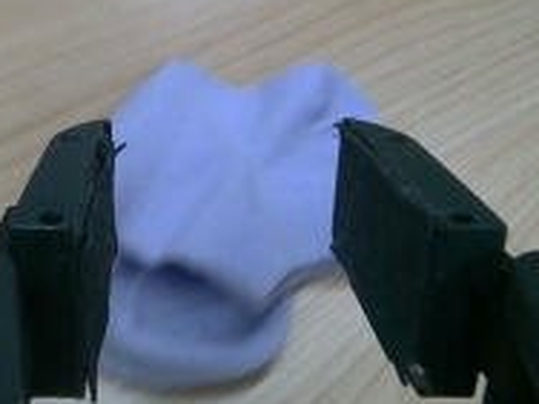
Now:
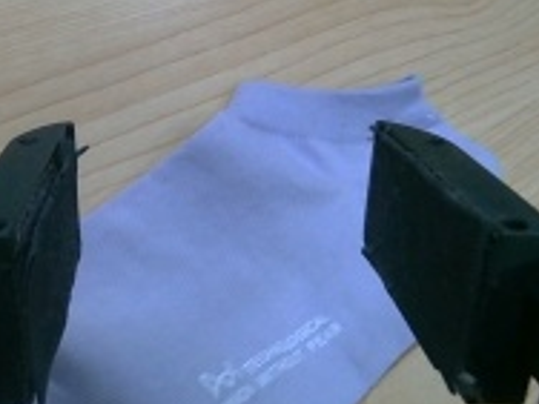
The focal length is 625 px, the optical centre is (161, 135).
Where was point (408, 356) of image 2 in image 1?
hidden
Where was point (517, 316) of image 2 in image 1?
on the gripper
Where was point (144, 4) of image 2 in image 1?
[175, 21]
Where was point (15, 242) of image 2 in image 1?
on the gripper
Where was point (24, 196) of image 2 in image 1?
on the gripper
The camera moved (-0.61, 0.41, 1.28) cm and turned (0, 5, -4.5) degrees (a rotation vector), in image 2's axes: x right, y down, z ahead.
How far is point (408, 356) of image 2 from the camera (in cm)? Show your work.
Same point in image 1: hidden, so can't triangulate
Depth by eye: about 16.4 cm
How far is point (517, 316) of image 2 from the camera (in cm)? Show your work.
Same point in image 1: it moves with the camera, so can't triangulate
Depth by eye: about 7.1 cm
